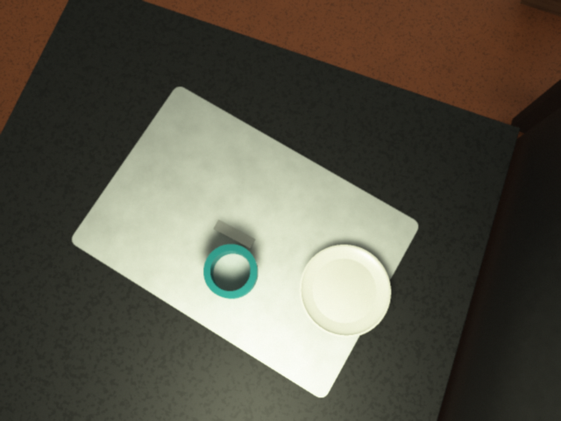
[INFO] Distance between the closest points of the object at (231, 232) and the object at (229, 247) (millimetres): 8
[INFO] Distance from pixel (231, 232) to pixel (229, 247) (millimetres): 56
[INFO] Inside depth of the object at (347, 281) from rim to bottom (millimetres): 10
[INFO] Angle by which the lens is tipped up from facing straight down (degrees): 12
